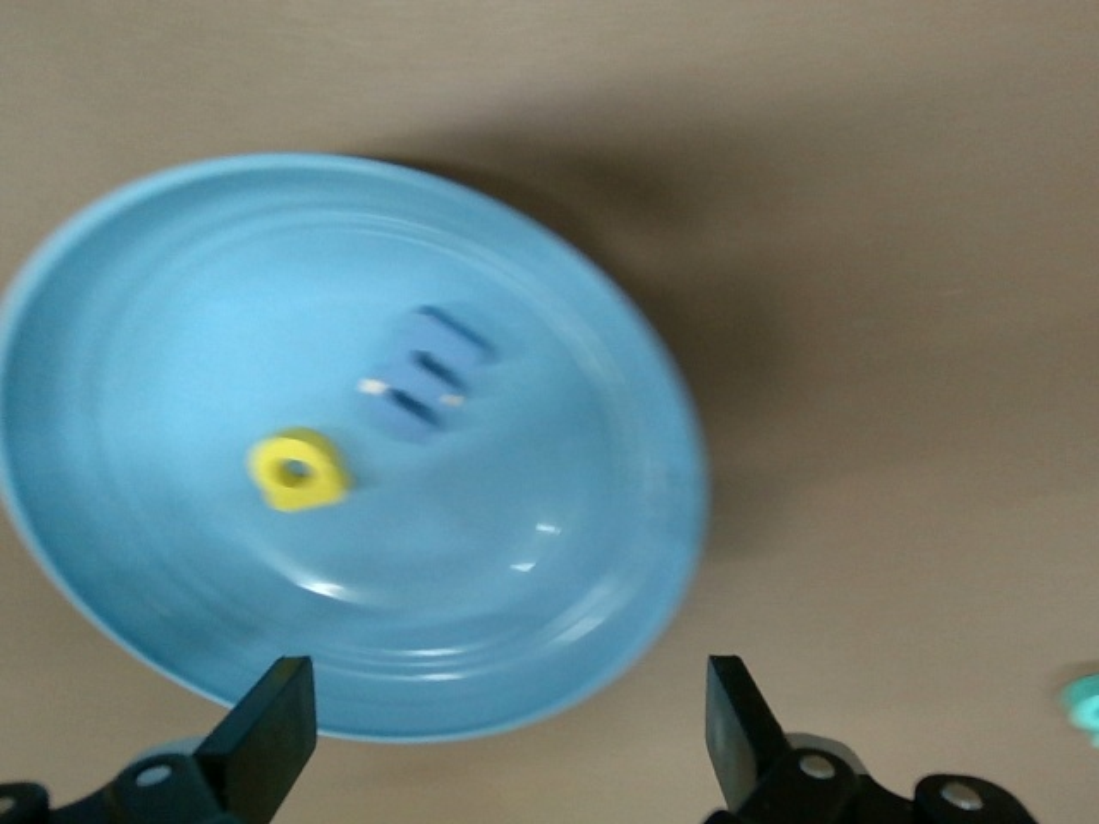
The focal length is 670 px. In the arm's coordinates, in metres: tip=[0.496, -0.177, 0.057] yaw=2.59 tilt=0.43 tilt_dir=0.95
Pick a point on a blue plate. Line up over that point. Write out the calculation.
Blue plate: pixel (505, 553)
Where the gripper would land: (527, 523)
Error right in the image ≈ -0.007 m
Error up in the image ≈ -0.013 m
Image right, in the arm's axes = (cos(yaw), sin(yaw)) = (cos(2.59), sin(2.59)) = (-0.852, 0.524)
Image up, in the arm's axes = (-sin(yaw), cos(yaw)) = (-0.524, -0.852)
Move = error right · image right + error up · image up = -0.007 · (-0.852, 0.524) + (-0.013) · (-0.524, -0.852) = (0.013, 0.007) m
Goal = tip + move = (0.496, -0.177) + (0.013, 0.007) = (0.509, -0.170) m
Length of the move = √(0.013² + 0.007²) = 0.015 m
Lined up before moving (within 0.02 m)? 0.015 < 0.02, so yes
